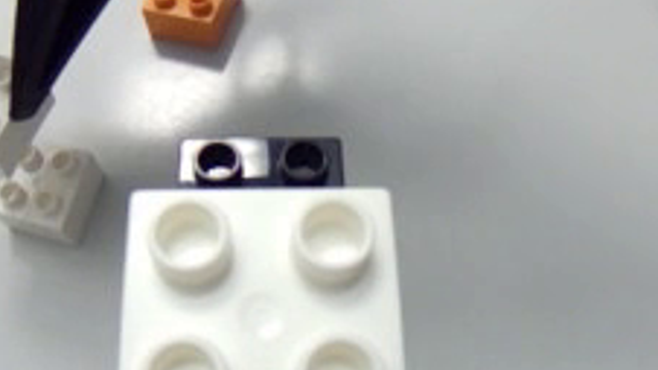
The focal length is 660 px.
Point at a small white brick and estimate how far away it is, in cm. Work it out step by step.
Location: (39, 199)
Edges: (32, 233), (60, 150)
Span in the image = √((60 - 32)² + (233 - 150)²) = 88 px
Physical span ≈ 3.2 cm
Distance = focal length · physical span / span in the image = 660 · 3.2 / 88 = 24.0 cm
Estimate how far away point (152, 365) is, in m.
0.07
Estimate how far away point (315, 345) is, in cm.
6.5
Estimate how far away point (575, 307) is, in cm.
22.0
